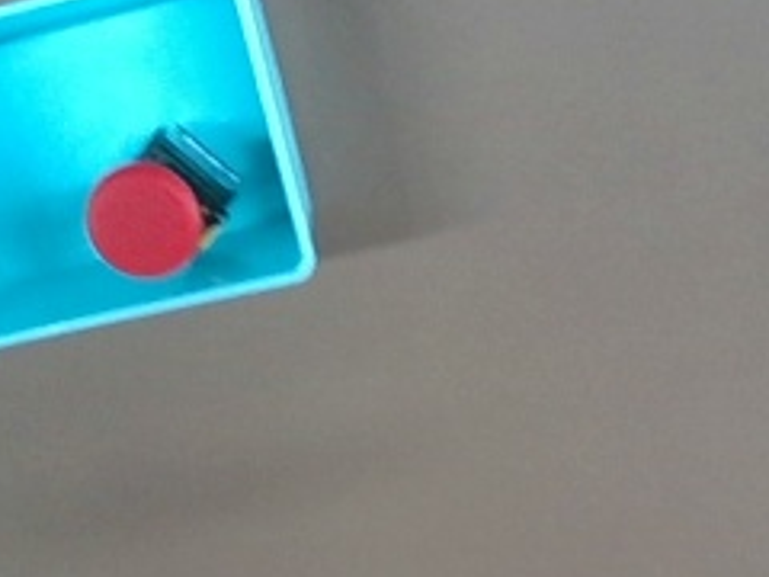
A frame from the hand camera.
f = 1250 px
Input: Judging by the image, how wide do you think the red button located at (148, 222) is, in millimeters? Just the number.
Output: 39
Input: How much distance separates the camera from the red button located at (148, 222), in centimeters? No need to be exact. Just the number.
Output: 41
